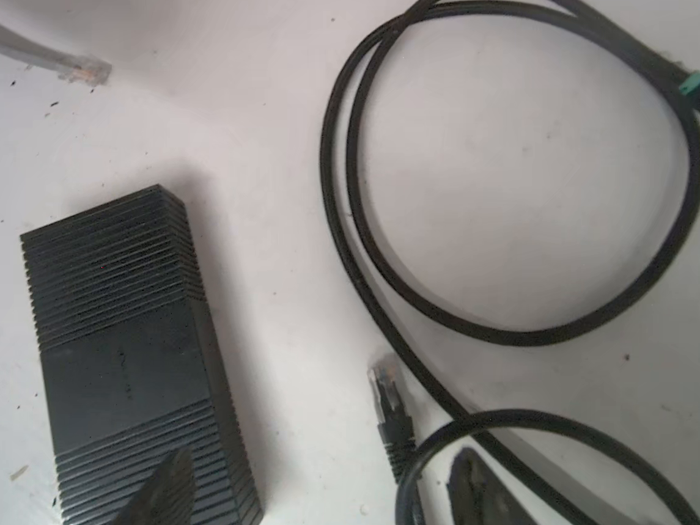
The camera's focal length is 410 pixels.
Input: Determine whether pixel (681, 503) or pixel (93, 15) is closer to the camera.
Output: Pixel (681, 503)
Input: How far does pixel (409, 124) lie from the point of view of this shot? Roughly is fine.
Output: 21 centimetres
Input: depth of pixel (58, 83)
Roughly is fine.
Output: 22 centimetres
